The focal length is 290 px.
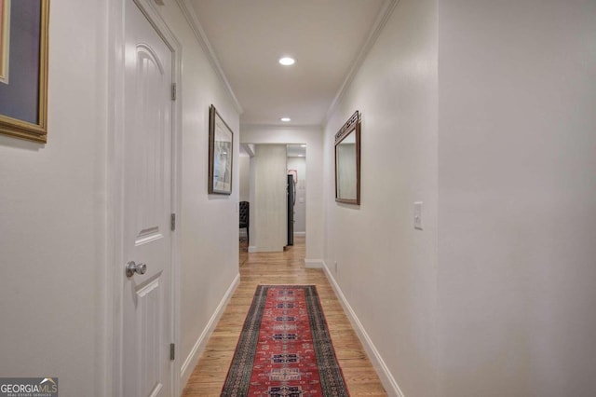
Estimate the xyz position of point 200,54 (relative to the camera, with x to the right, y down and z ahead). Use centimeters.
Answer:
(-75, -110, 222)

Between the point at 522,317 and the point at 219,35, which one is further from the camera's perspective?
the point at 219,35

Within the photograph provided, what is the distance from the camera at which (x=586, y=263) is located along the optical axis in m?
1.34

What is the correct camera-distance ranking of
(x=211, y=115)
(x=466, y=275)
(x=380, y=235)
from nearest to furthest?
1. (x=466, y=275)
2. (x=380, y=235)
3. (x=211, y=115)

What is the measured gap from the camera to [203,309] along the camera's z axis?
2318 mm

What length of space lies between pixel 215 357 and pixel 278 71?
2.57 meters

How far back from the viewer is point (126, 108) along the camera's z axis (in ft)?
3.84

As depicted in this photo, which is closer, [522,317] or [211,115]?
[522,317]

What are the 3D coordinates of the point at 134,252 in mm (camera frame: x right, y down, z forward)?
(-704, 231, 1250)

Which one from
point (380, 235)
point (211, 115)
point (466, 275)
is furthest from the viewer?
point (211, 115)

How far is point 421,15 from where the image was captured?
1.41 metres

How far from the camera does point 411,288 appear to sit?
1.52 meters

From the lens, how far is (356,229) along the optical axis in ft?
8.87

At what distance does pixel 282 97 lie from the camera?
11.8 ft

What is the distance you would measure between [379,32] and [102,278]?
7.10ft

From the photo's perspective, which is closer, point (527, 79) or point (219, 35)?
point (527, 79)

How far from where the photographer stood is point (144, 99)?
1.35 m

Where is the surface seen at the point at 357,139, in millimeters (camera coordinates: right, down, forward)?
(528, -528, 2592)

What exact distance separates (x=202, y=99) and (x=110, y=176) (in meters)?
1.40

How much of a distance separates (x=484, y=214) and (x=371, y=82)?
140 centimetres

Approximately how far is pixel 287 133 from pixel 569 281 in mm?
4227

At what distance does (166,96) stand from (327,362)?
2.07 meters

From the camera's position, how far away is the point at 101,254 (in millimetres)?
1022
